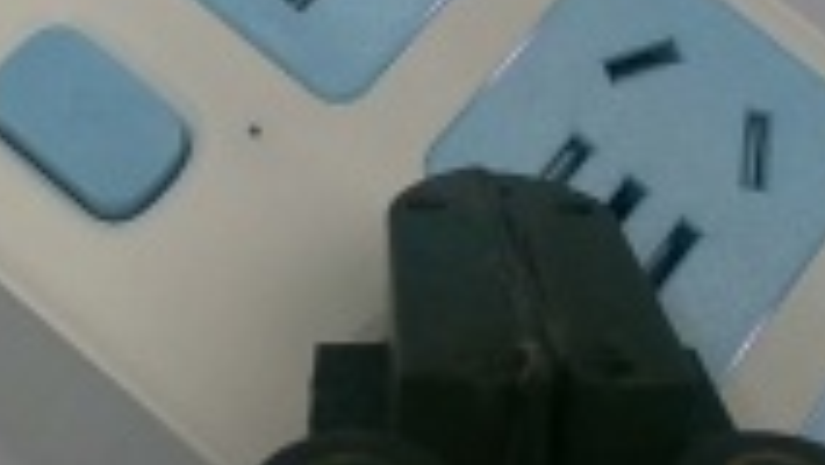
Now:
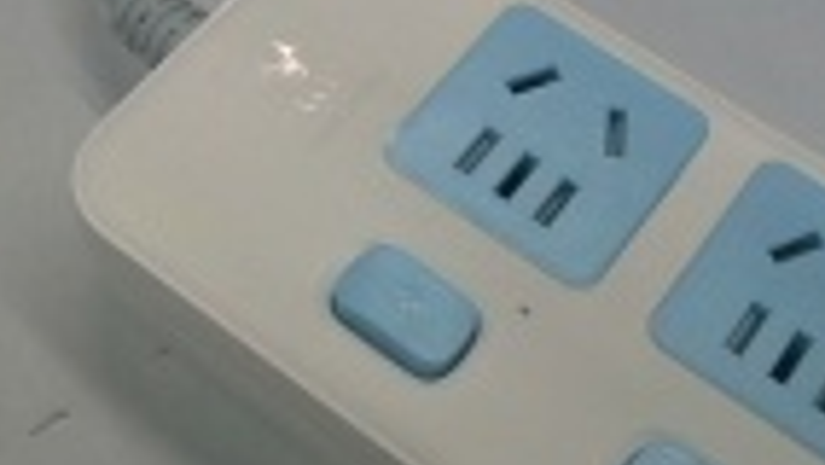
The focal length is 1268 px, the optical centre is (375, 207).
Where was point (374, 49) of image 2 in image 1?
out of view
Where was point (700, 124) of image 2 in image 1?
out of view
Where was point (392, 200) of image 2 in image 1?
out of view
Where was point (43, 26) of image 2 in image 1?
out of view
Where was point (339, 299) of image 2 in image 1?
out of view
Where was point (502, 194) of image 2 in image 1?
out of view
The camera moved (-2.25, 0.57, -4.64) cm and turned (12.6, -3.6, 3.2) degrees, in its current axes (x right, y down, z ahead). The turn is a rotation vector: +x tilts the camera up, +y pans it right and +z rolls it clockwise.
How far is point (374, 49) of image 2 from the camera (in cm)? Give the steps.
Same point in image 1: out of view, so can't triangulate
Estimated depth ≈ 18.1 cm
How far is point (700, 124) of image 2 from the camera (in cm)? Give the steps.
Same point in image 1: out of view, so can't triangulate
Estimated depth ≈ 17.6 cm
